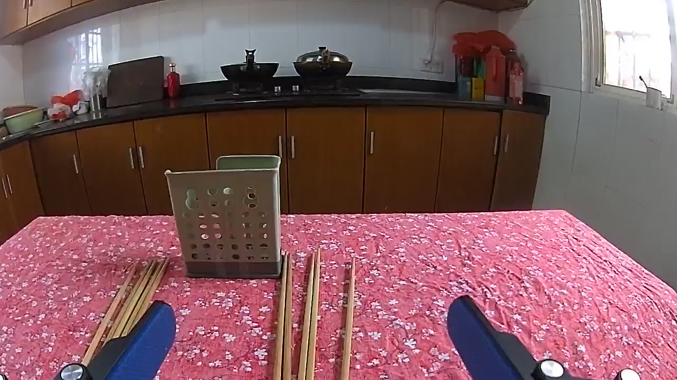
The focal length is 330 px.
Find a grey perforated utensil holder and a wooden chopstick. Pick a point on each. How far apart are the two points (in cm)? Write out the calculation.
Grey perforated utensil holder: at (228, 206), depth ≈ 37.2 cm
Wooden chopstick: at (349, 307), depth ≈ 35.3 cm
Offset in the image plane ≈ 17.8 cm
Depth offset = 37.2 - 35.3 = 1.9 cm
Straight-line distance = sqrt(offset in the image plane^2 + depth offset^2) = sqrt(17.8^2 + 1.9^2) = 17.9 cm
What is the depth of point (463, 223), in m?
0.559
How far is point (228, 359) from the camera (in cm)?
28.2
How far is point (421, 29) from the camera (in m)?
1.888
